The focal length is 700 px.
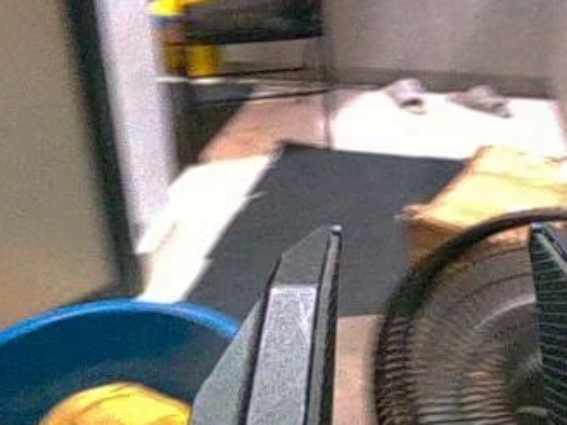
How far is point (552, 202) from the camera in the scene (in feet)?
4.234

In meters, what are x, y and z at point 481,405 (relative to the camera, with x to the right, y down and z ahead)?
(0.167, 0.162, 0.588)

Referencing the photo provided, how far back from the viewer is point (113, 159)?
129.5cm

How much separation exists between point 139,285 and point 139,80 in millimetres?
399

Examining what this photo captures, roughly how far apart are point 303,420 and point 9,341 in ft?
1.911

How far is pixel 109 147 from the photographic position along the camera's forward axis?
50.54 inches

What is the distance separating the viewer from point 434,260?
1.880 ft

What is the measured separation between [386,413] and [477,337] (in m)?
0.101

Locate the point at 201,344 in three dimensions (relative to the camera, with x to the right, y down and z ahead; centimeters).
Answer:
(-6.8, 11.2, 62.5)

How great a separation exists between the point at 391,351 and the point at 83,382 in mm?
272

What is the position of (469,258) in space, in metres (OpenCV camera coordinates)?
(0.154, 0.038, 0.572)

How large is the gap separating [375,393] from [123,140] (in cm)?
85.0

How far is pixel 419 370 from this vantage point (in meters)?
0.600

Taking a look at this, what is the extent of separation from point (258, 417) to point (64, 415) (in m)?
0.620

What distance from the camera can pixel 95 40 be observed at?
3.893 ft

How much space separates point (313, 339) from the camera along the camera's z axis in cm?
8.0

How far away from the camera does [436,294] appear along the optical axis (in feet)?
1.939

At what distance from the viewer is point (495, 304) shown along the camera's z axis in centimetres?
57.1
